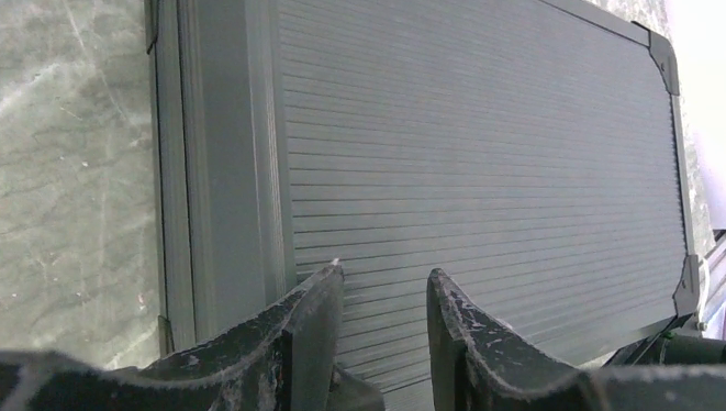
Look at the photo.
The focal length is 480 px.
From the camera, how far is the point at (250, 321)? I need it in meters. It's 0.098 meters away.
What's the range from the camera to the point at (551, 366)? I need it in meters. Estimated at 0.071 meters.
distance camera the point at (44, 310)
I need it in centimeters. 19.2 centimeters.
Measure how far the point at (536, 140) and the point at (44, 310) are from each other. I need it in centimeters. I get 22.3 centimeters.
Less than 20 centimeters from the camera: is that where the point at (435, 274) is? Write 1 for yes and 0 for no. 1
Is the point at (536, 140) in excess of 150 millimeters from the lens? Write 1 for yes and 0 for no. 1
